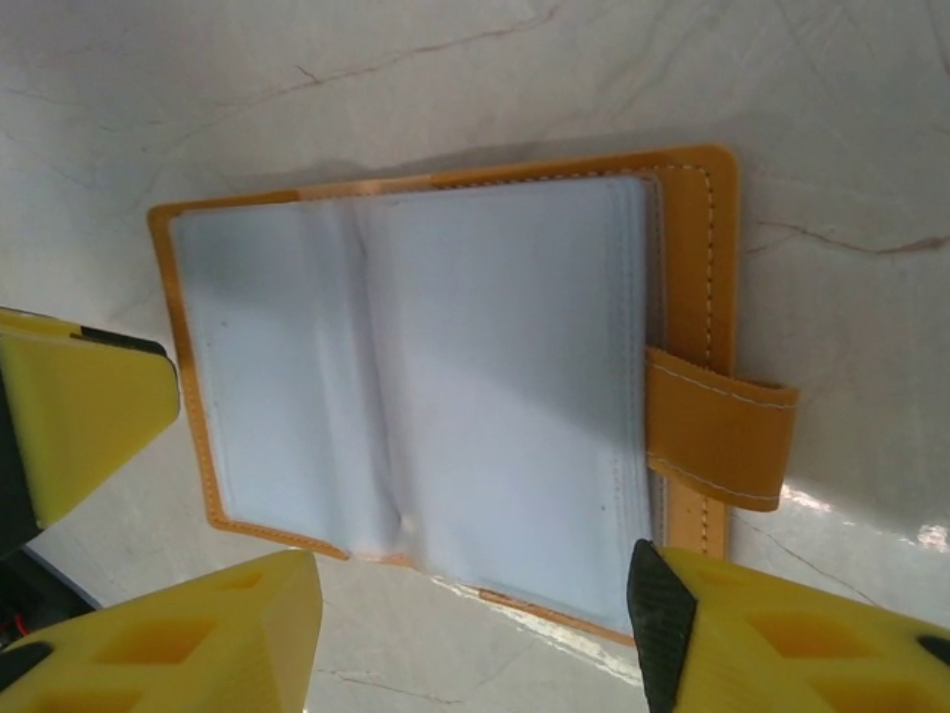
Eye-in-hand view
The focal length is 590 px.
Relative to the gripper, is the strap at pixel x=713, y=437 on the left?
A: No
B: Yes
A
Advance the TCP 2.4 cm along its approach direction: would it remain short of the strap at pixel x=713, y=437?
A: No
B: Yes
A
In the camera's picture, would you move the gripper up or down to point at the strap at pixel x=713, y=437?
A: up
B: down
A
